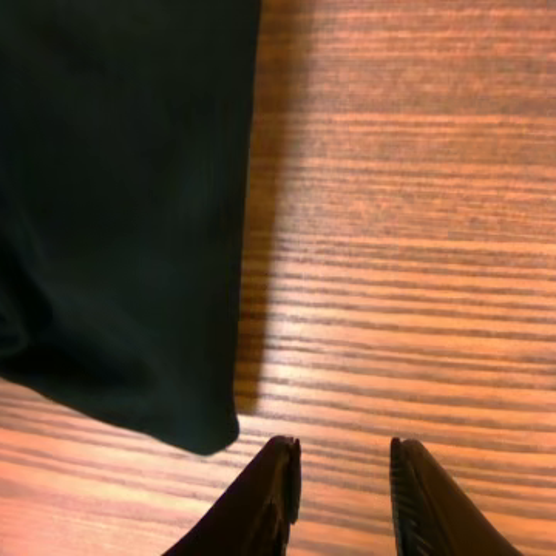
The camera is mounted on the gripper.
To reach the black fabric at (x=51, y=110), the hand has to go left.
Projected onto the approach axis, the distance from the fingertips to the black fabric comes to 9 cm.
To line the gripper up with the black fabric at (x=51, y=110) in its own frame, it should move 9 cm to the left and 5 cm up.
